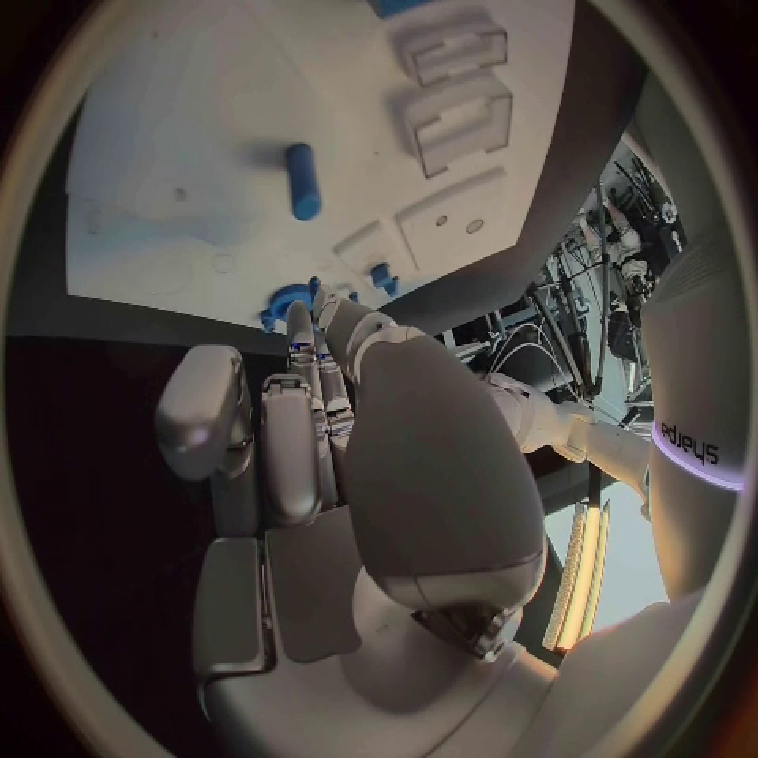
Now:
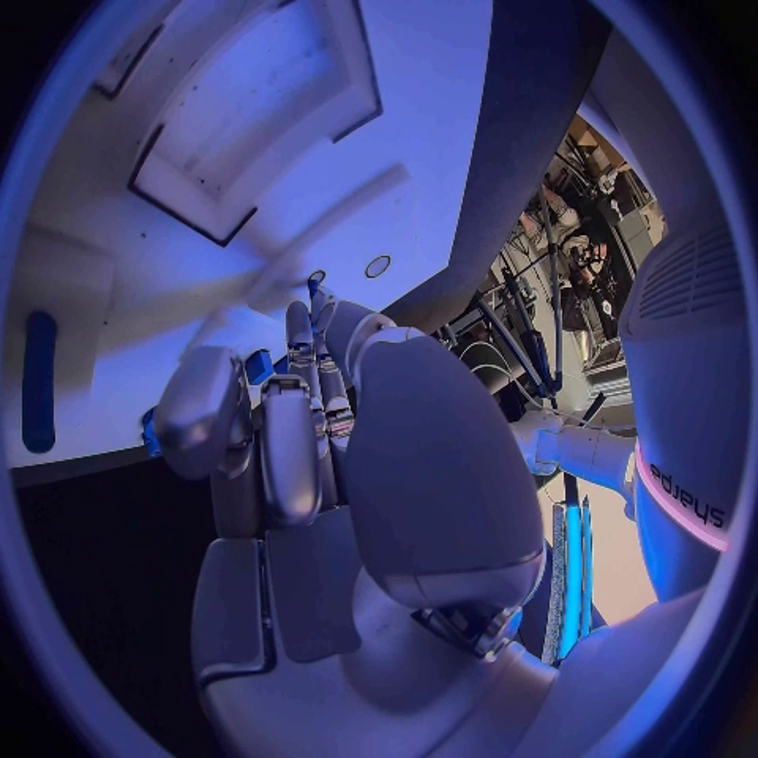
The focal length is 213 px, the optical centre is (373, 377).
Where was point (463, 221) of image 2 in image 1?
[531, 211]
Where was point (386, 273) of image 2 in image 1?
[478, 233]
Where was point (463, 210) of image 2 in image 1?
[532, 203]
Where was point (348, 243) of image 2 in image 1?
[465, 204]
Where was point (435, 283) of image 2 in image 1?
[503, 257]
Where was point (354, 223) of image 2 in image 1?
[472, 193]
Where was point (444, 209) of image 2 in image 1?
[521, 199]
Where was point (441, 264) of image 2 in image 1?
[511, 242]
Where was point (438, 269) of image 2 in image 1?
[508, 245]
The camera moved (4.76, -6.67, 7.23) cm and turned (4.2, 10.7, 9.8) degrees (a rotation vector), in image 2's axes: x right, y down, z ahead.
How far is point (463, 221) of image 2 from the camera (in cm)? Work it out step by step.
Same point in image 1: (531, 211)
Lens distortion: too large to triangulate
Depth ≈ 17.3 cm
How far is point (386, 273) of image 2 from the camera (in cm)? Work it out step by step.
Same point in image 1: (478, 233)
Lens distortion: too large to triangulate
Depth ≈ 17.8 cm
